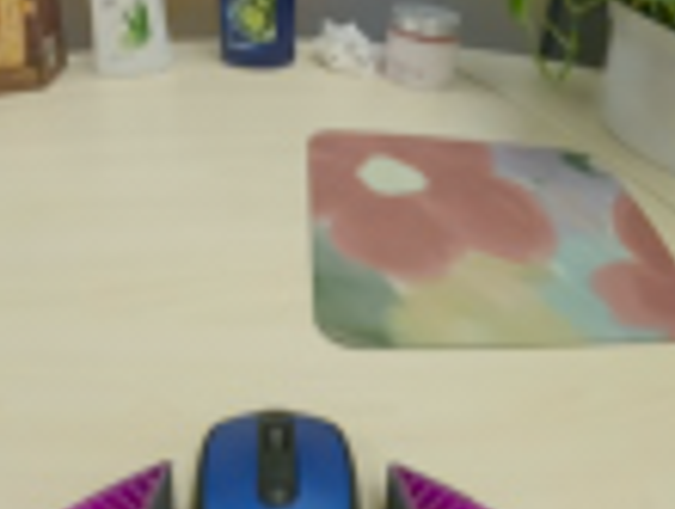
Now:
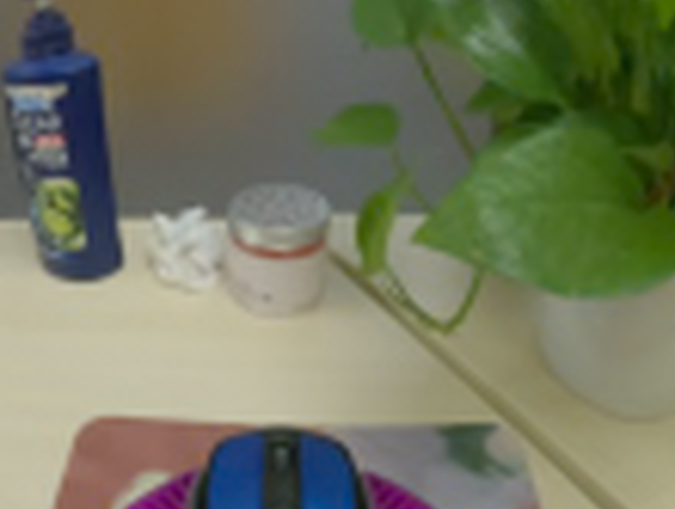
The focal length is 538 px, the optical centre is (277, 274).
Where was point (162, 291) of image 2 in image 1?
[331, 76]
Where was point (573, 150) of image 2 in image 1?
out of view
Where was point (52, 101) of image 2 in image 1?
out of view
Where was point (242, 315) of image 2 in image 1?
[399, 90]
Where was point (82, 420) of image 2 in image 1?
[306, 136]
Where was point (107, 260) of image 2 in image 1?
[284, 54]
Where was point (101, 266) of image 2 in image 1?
[279, 59]
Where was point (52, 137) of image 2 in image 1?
out of view
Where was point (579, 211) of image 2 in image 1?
out of view
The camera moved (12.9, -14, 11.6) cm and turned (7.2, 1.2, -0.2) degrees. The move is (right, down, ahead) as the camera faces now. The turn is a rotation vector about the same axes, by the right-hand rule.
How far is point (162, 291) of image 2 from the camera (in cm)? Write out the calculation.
Same point in image 1: (331, 76)
Lens distortion: too large to triangulate
Estimated depth ≈ 39.7 cm
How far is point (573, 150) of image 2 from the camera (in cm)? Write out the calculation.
Same point in image 1: out of view, so can't triangulate
Estimated depth ≈ 15.9 cm
